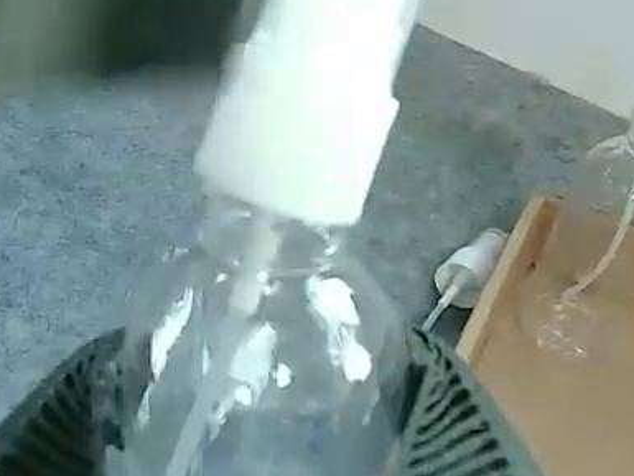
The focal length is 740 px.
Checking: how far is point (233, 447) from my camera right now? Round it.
0.11 m

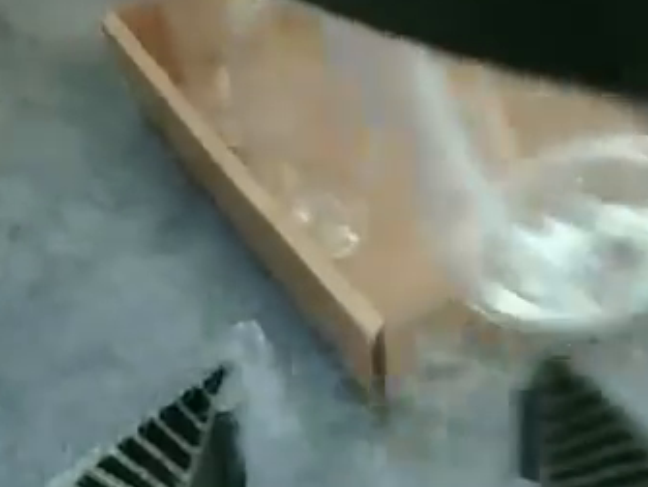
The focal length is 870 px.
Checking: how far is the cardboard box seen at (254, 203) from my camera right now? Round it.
0.24 m

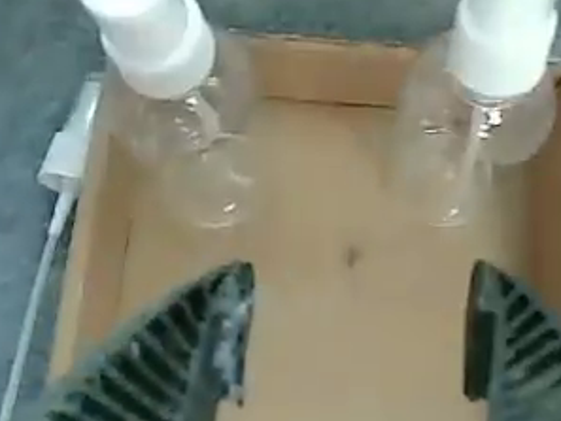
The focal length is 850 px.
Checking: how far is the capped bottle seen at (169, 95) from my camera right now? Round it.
0.20 m

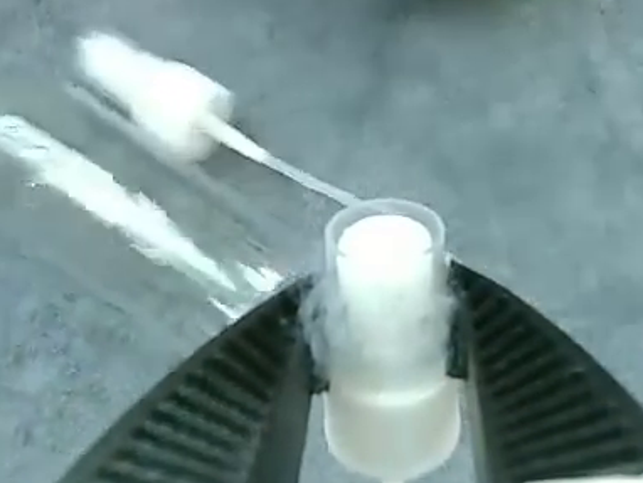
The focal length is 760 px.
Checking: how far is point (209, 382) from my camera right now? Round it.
0.10 m

